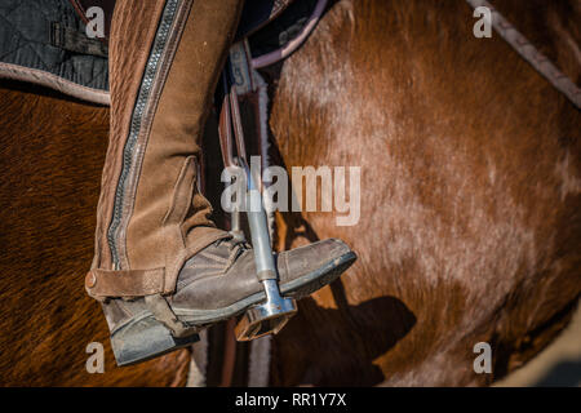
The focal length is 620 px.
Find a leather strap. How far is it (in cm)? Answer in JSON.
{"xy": [124, 283], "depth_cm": 63.5}
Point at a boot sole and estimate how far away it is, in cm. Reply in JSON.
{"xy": [163, 340], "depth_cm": 65.3}
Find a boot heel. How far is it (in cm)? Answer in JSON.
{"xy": [146, 341], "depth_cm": 65.2}
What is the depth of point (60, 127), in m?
0.696
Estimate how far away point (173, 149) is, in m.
0.642
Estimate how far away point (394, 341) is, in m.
0.846
